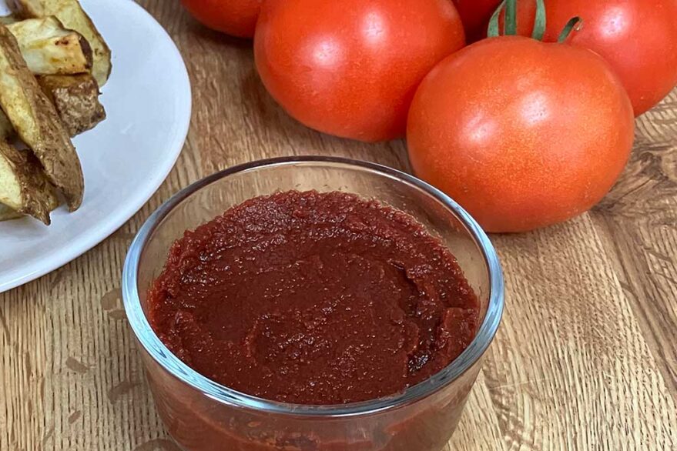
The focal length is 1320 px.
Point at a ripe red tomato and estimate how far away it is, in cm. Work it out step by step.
Position in the image: (521, 131)
Opposite edges: (409, 129), (633, 132)
Size in the image = √((633 − 409)² + (132 − 129)²) = 224 px
Actual size ≈ 7.8 cm
Distance = focal length × actual size / size in the image = 1320 × 7.8 / 224 = 46.0 cm
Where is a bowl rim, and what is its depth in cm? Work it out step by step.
Position in the image: (313, 411)
Opposite edges: (124, 297), (503, 303)
Size in the image = √((503 − 124)² + (303 − 297)²) = 379 px
Actual size ≈ 11.0 cm
Distance = focal length × actual size / size in the image = 1320 × 11.0 / 379 = 38.3 cm
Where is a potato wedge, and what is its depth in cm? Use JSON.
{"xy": [29, 108], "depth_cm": 45.2}
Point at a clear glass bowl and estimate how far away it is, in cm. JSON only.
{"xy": [309, 431], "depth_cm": 37.0}
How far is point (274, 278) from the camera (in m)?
0.41
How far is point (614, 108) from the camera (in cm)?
46.2
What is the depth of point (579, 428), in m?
0.43
